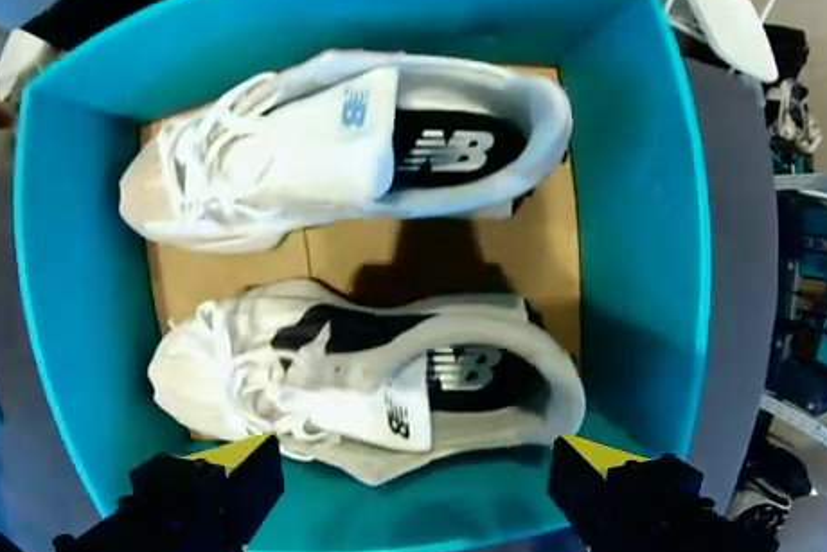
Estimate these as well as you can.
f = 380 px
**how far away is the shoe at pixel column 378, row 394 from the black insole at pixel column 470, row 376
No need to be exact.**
approximately 3 in

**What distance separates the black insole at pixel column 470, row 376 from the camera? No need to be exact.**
approximately 9 in

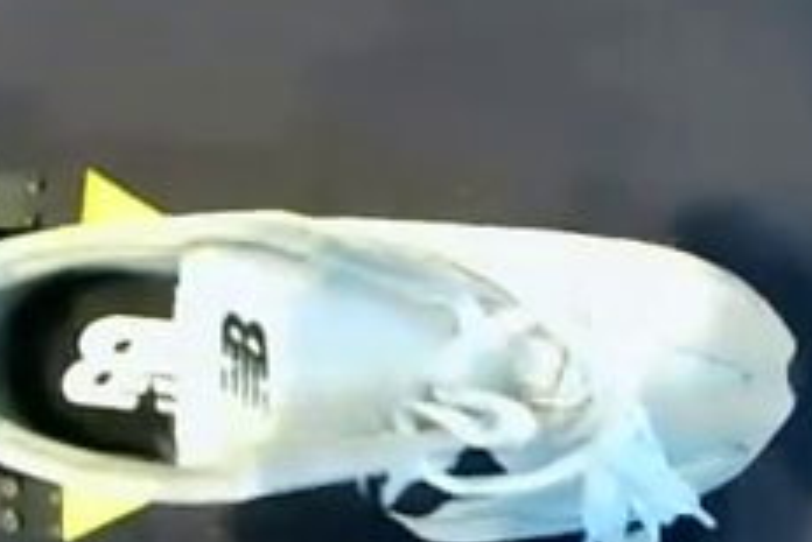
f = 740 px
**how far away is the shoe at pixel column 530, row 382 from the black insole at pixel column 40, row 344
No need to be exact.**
approximately 6 in

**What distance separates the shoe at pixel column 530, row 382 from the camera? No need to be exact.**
approximately 8 in

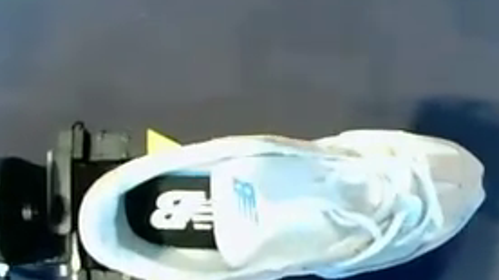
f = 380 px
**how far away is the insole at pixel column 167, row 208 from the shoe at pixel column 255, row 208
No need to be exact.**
approximately 3 in

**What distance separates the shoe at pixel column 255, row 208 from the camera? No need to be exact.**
approximately 8 in

